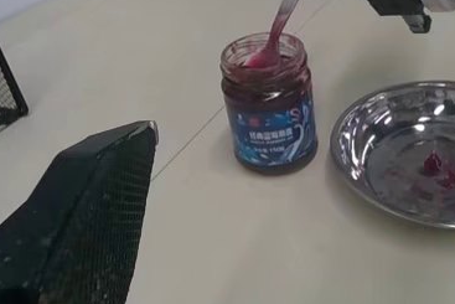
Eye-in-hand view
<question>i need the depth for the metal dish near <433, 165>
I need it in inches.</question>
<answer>about 12 inches</answer>
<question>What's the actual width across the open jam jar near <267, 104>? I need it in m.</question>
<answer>about 0.05 metres</answer>
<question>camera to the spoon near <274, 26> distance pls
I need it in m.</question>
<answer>about 0.30 metres</answer>
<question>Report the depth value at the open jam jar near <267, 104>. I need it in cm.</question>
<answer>about 28 centimetres</answer>
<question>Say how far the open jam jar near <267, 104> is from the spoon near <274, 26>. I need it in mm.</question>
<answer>about 52 millimetres</answer>
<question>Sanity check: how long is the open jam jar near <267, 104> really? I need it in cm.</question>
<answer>about 9 centimetres</answer>
